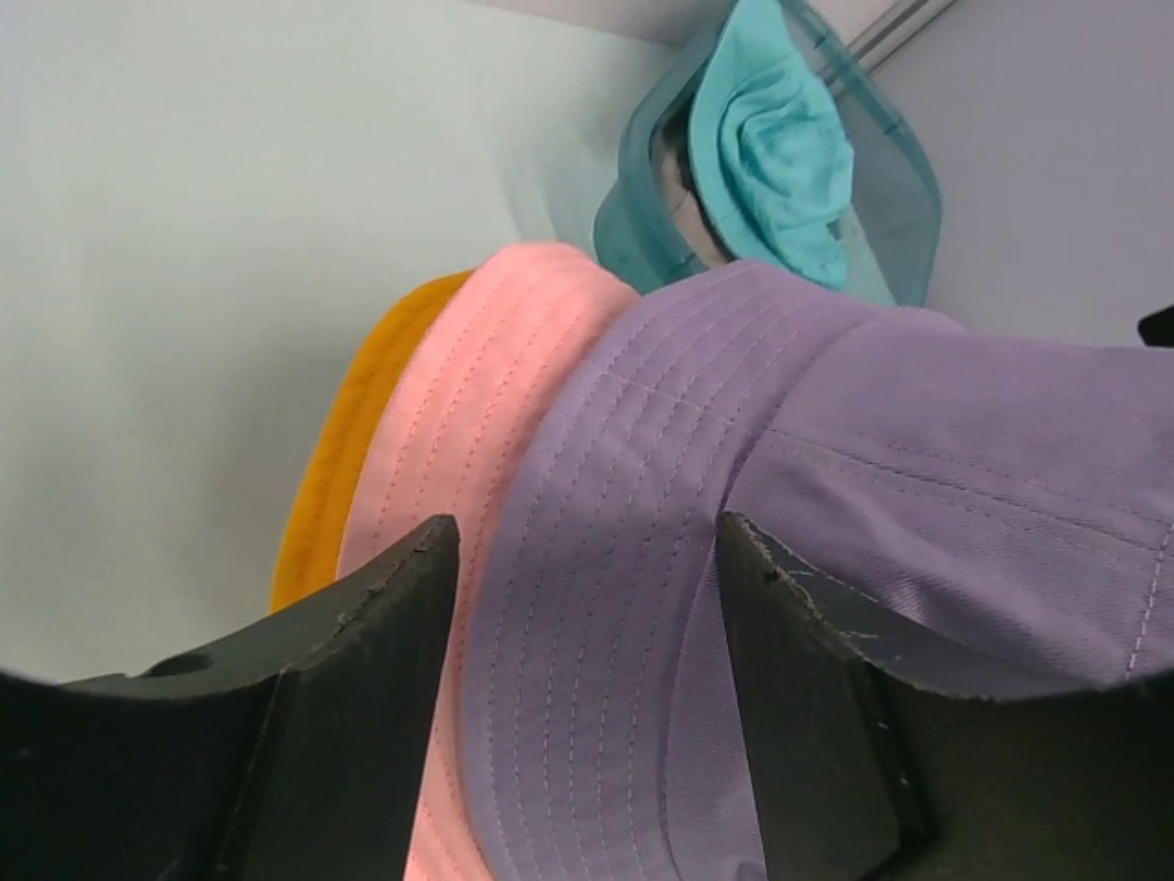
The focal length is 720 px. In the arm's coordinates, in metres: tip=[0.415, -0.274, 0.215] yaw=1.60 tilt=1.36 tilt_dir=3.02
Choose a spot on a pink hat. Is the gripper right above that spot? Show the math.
Pink hat: pixel (459, 459)
Spot straight below the gripper: (572, 537)
Error right in the picture ≈ -0.020 m
Error up in the picture ≈ 0.018 m
Picture right, in the arm's axes = (cos(yaw), sin(yaw)) = (cos(1.60), sin(1.60)) = (-0.029, 1.000)
Picture up, in the arm's axes = (-sin(yaw), cos(yaw)) = (-1.000, -0.029)
Move = error right * picture right + error up * picture up = -0.020 * (-0.029, 1.000) + 0.018 * (-1.000, -0.029) = (-0.017, -0.021) m
New position = tip + move = (0.415, -0.274) + (-0.017, -0.021) = (0.398, -0.295) m
Length of the move = sqrt((-0.017)^2 + (-0.021)^2) = 0.027 m
Lined up (within 0.02 m)? 0.027 >= 0.02, so no
